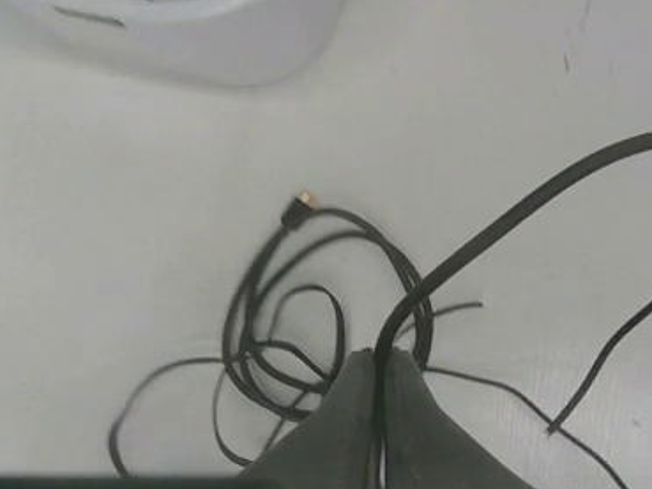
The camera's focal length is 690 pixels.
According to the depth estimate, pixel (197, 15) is 357 millimeters from the camera.
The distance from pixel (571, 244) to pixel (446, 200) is 87 millimeters.
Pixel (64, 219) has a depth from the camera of 507 millimeters.
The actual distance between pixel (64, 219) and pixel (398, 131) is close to 245 millimeters.
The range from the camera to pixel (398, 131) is 476 millimeters.
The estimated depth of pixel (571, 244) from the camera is 440 millimeters.
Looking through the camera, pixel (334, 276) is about 463 millimeters away.
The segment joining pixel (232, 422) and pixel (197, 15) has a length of 253 millimeters.
